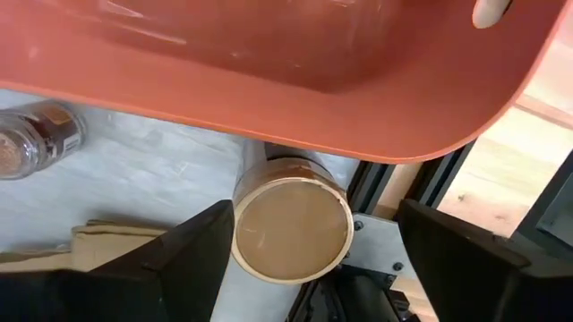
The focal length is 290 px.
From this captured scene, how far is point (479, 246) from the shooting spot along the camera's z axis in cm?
6.7

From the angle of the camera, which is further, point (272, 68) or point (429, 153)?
point (272, 68)

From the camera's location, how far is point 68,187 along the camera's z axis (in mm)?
231

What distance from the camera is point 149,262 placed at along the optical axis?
6.1 cm

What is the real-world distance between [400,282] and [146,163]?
269 mm

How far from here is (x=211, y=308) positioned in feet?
0.28

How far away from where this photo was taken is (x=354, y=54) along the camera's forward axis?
0.21 meters

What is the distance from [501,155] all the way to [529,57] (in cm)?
18.3

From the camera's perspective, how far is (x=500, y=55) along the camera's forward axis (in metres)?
0.12

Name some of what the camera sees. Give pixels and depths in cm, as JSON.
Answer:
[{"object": "tan cylinder", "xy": [291, 227], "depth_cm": 13.6}]

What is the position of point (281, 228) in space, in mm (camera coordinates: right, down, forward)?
(-4, 31, 136)

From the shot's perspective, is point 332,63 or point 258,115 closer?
point 258,115

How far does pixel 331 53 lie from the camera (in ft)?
0.70

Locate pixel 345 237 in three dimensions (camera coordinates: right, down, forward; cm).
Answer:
(2.7, 3.7, 14.3)

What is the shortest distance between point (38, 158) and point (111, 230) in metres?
0.09

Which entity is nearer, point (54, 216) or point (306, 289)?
point (54, 216)

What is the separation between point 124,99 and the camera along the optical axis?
0.11 metres

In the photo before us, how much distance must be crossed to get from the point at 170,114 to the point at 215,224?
0.05 m
